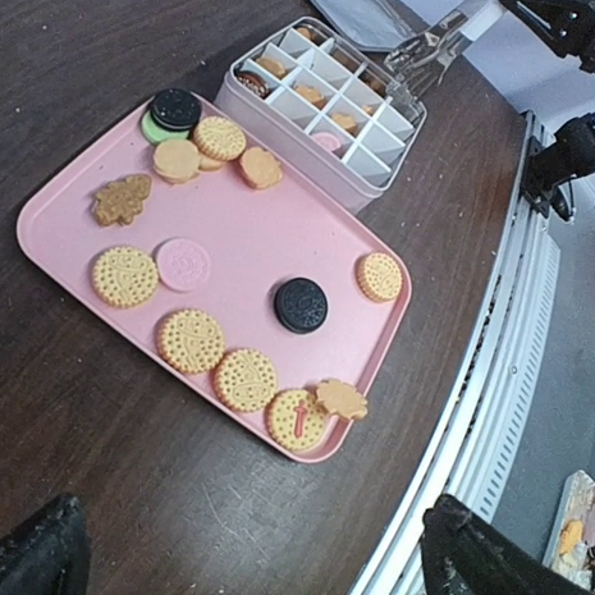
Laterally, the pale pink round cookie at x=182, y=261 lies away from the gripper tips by 2 inches left.
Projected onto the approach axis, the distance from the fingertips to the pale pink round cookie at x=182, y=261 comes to 10 inches.
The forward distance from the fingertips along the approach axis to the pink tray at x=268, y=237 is 12 inches.
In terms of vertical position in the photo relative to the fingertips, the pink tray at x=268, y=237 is further up.
